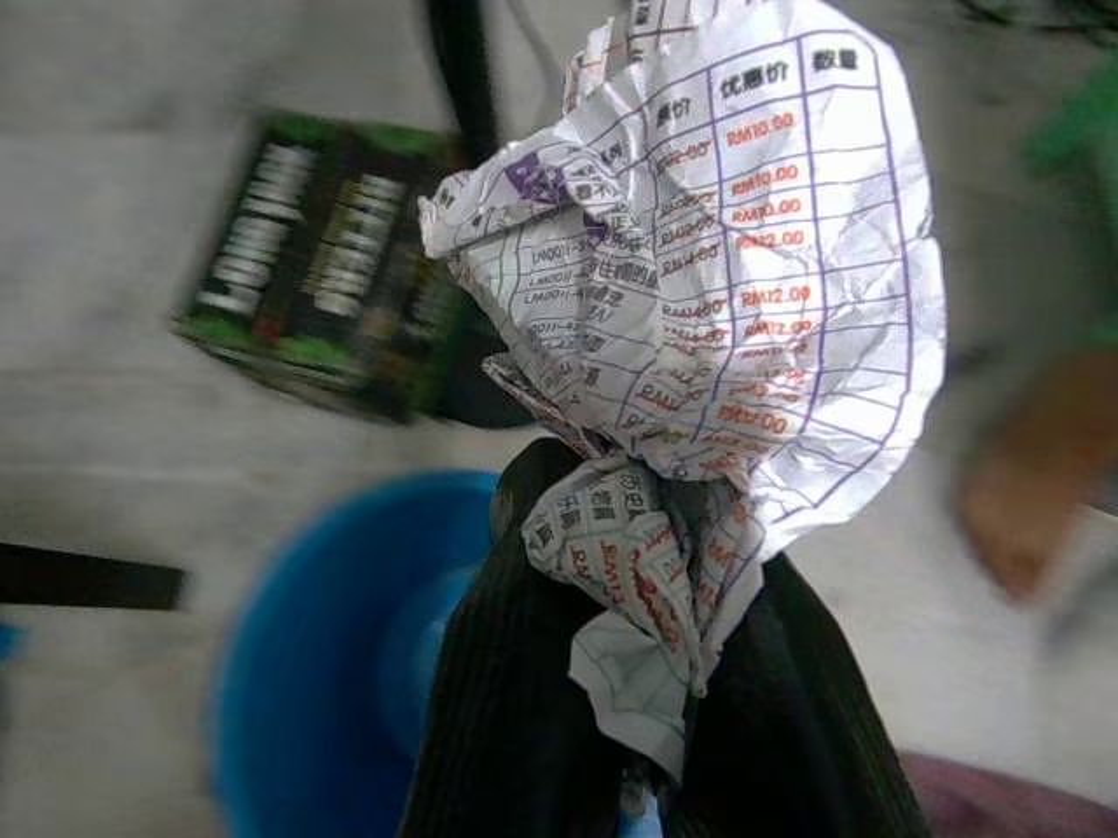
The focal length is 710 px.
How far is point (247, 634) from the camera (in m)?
0.407
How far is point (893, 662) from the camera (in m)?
0.609
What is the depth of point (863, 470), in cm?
6.4
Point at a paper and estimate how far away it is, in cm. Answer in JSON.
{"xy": [701, 261], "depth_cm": 6.7}
